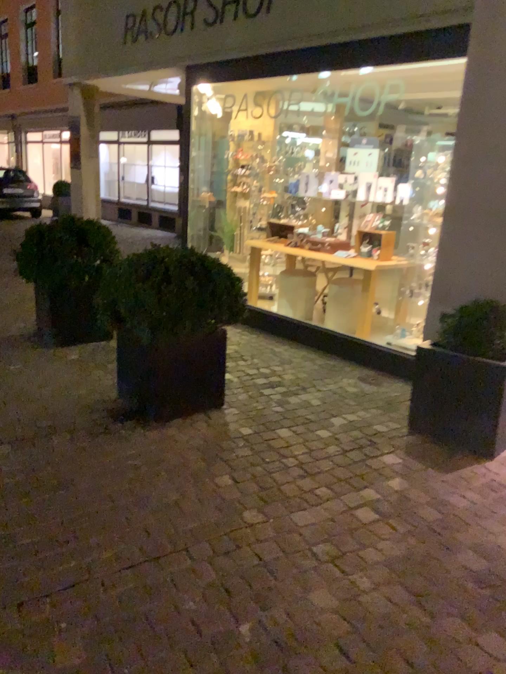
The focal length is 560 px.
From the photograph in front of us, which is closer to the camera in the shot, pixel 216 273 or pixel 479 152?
pixel 216 273

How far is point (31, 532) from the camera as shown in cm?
220

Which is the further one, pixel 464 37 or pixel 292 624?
pixel 464 37

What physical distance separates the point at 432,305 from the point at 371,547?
2.02 m

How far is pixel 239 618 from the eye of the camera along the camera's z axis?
1.80m

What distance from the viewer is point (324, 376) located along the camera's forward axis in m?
4.14

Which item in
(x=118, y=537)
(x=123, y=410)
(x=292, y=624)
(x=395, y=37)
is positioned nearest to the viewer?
(x=292, y=624)

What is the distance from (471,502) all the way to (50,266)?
11.1 feet

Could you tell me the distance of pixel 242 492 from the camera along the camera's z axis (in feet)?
8.39

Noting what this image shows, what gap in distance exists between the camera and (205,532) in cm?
225

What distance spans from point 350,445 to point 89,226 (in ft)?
9.00

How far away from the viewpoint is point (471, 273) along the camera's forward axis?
354 cm

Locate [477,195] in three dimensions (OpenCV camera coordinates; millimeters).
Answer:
(1405, -842, 3467)

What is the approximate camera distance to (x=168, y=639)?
1718mm

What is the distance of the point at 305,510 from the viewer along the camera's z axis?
7.97ft

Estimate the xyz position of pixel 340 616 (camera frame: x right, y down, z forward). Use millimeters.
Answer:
(291, 949, 1837)

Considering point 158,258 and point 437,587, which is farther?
point 158,258

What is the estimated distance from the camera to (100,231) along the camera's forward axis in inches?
177

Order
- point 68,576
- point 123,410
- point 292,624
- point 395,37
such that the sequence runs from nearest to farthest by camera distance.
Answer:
point 292,624, point 68,576, point 123,410, point 395,37

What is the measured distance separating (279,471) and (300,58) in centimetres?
326

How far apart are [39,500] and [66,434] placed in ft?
2.14

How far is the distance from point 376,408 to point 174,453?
54.6 inches

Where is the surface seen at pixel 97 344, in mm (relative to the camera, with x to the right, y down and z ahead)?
(-1288, 128, 4629)
